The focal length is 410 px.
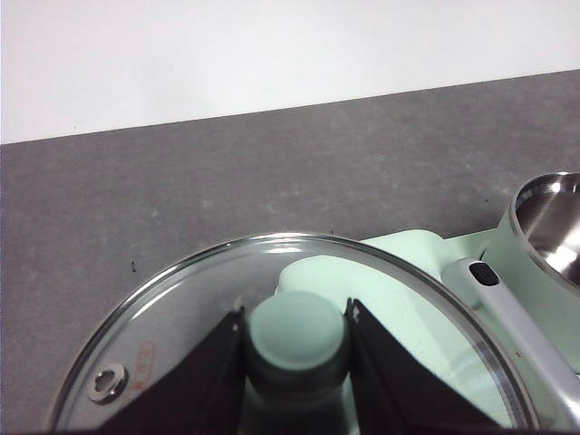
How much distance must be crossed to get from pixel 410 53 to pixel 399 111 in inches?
3.96

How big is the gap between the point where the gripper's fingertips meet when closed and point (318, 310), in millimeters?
13

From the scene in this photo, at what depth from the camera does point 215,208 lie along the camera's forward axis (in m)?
0.531

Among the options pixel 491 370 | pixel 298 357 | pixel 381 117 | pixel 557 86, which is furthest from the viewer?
pixel 557 86

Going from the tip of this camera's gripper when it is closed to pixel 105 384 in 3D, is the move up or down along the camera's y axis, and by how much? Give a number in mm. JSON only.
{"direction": "down", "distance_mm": 29}

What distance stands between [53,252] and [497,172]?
59.1 centimetres

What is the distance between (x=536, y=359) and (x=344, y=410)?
0.224m

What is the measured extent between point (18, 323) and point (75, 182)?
21.3 centimetres

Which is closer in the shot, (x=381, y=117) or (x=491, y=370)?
(x=491, y=370)

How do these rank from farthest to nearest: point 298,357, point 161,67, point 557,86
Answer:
point 557,86 > point 161,67 > point 298,357

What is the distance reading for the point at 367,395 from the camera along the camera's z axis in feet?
0.283

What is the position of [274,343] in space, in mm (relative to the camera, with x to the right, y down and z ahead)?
(-6, 32, 104)

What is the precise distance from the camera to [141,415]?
7.0cm

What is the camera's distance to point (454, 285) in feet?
1.122

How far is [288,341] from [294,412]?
19mm

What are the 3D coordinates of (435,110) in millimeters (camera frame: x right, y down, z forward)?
(240, -187, 714)

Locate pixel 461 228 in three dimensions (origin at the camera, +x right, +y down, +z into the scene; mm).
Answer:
(207, 14, 519)

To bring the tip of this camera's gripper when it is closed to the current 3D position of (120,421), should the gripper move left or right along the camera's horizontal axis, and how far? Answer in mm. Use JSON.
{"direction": "left", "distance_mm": 30}

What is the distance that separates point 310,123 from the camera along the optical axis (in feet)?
2.228

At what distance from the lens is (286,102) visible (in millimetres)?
701

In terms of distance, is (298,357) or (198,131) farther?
(198,131)

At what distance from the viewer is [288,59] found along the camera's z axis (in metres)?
0.648

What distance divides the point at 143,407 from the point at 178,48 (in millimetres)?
603

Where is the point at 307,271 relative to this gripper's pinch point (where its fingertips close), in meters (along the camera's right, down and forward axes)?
(0.004, -0.005, 0.065)

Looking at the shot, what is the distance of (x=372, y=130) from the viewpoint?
0.667 m

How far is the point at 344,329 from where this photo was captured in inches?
4.00

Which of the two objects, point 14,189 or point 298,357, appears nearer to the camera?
point 298,357
